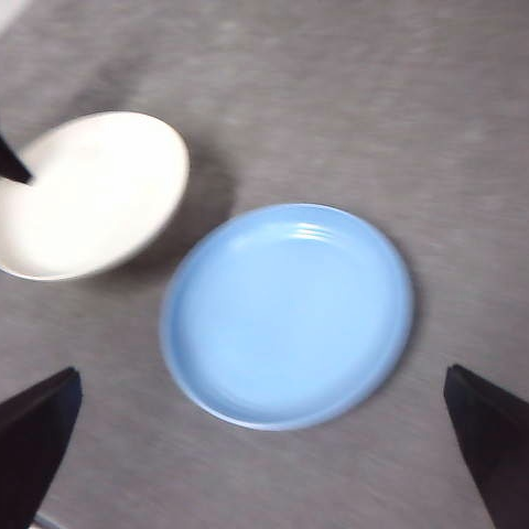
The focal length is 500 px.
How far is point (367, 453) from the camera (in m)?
0.352
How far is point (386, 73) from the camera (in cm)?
54.1
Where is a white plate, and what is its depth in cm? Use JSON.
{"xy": [105, 192], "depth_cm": 50.9}
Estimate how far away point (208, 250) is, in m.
0.450
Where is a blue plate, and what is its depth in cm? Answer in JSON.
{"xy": [287, 319], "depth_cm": 41.8}
